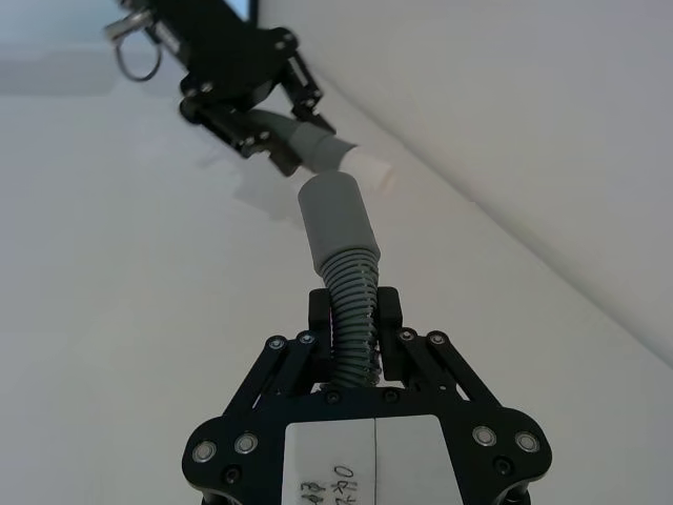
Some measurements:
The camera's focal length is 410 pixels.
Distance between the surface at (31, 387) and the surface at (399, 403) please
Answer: Around 24.6 centimetres
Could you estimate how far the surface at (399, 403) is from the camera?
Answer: Around 11.3 centimetres
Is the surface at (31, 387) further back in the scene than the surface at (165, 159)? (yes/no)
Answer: No
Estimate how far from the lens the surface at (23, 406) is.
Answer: Around 23.9 centimetres
